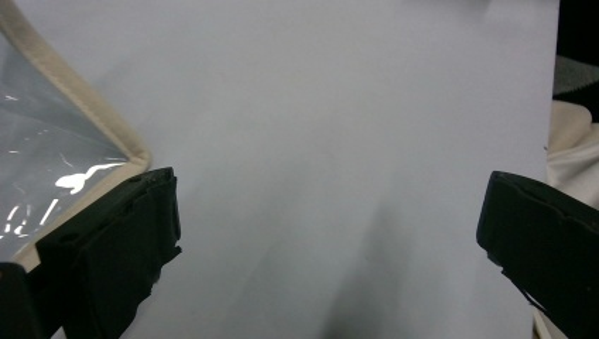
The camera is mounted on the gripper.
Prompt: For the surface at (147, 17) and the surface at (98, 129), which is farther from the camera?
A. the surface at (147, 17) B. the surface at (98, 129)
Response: A. the surface at (147, 17)

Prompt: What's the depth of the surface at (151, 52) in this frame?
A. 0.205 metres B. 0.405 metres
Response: A. 0.205 metres

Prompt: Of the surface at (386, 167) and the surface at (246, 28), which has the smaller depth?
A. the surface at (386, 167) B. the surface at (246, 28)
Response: A. the surface at (386, 167)

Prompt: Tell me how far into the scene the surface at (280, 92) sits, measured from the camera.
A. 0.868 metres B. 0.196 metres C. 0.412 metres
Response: B. 0.196 metres

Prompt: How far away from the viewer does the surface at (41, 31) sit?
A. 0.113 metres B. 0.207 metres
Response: B. 0.207 metres

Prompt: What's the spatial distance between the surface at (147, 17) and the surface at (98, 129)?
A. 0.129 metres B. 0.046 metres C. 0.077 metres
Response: A. 0.129 metres

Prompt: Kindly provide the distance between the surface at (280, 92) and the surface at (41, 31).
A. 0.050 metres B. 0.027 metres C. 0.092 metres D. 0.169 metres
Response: D. 0.169 metres

